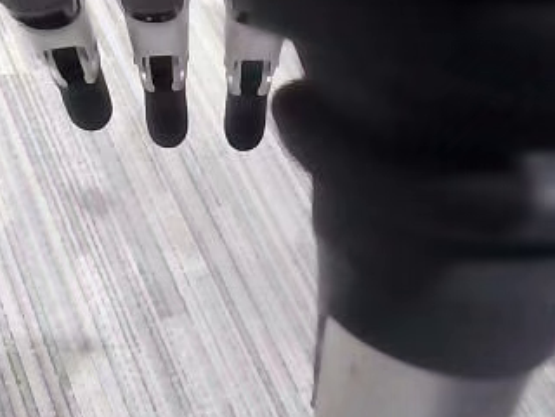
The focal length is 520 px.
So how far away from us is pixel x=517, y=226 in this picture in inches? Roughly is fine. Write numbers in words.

Three inches

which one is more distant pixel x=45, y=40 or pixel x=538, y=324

Pixel x=45, y=40

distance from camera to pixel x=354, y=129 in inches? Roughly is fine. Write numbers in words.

Three inches

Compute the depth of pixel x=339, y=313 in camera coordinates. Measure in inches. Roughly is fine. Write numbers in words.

Three inches

